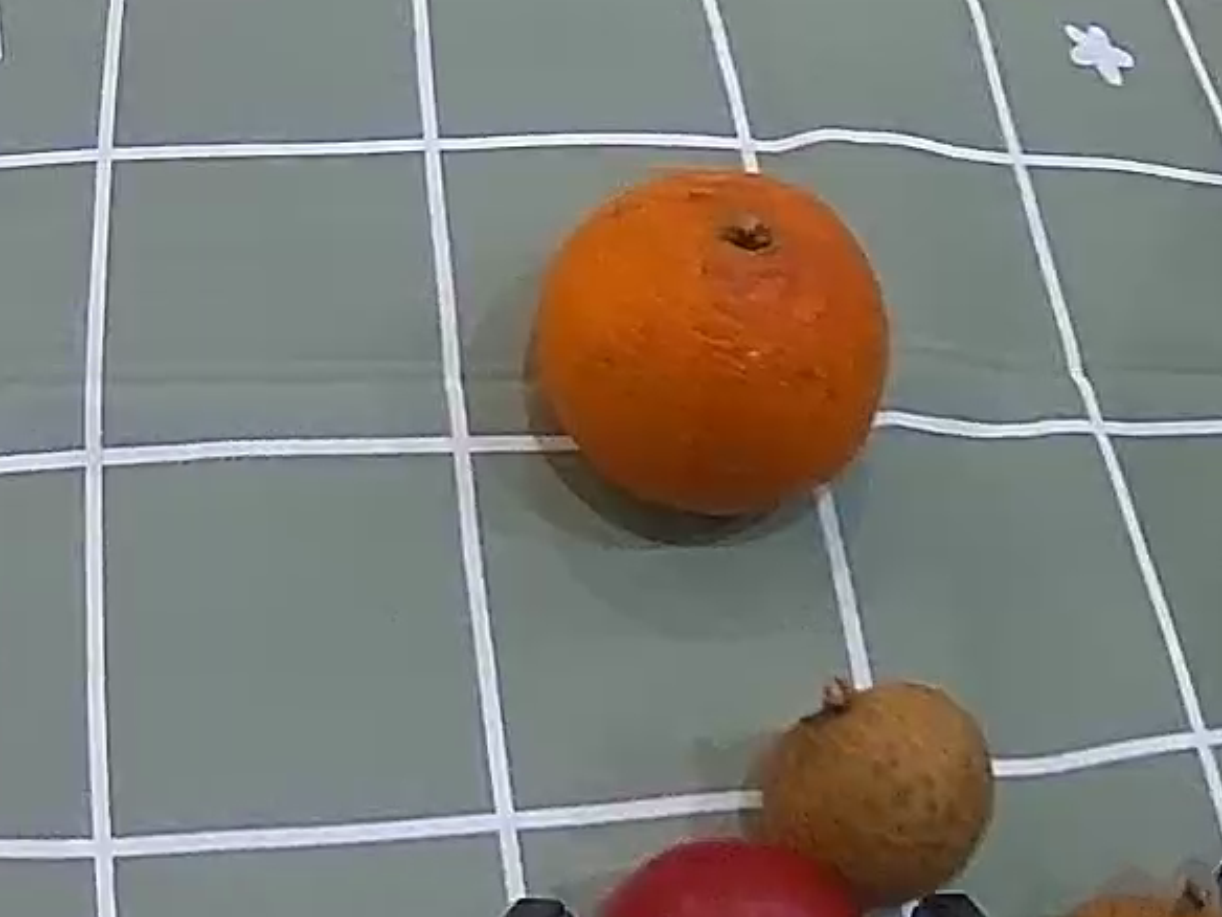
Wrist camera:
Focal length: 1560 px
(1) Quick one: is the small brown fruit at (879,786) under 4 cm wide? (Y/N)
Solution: Y.
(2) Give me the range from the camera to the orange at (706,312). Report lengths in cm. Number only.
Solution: 18.0
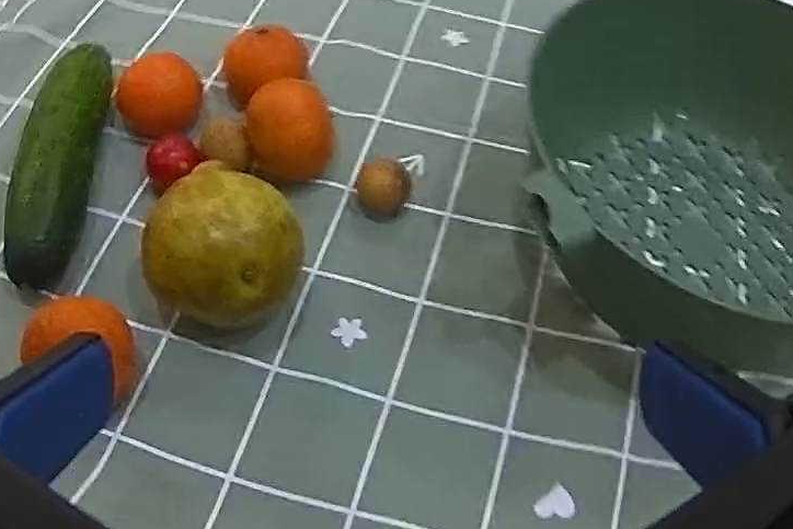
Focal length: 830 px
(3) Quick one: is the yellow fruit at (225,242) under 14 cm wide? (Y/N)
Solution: Y.
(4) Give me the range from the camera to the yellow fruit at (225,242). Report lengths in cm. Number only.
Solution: 29.1
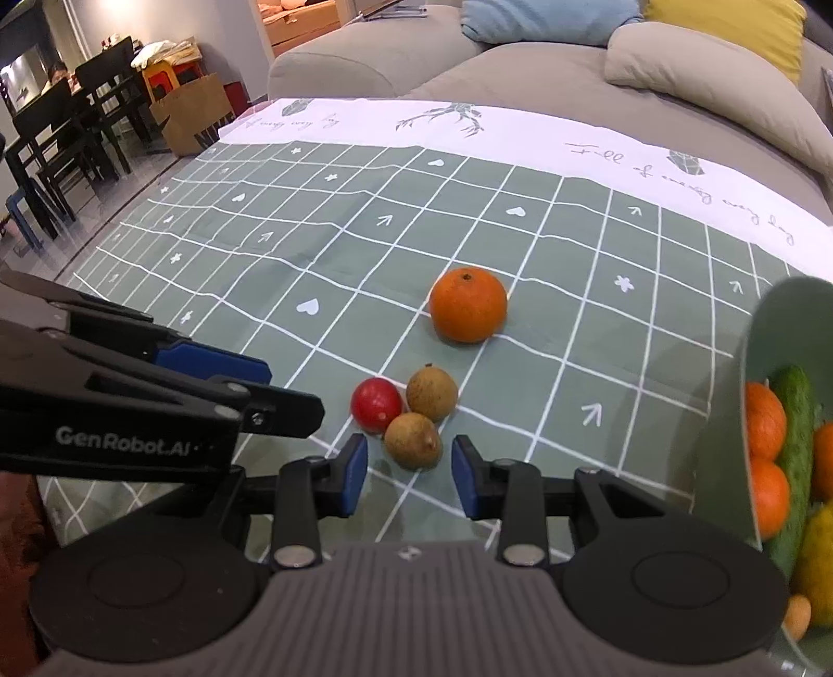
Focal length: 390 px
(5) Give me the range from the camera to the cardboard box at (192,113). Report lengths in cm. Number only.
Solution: 136.0
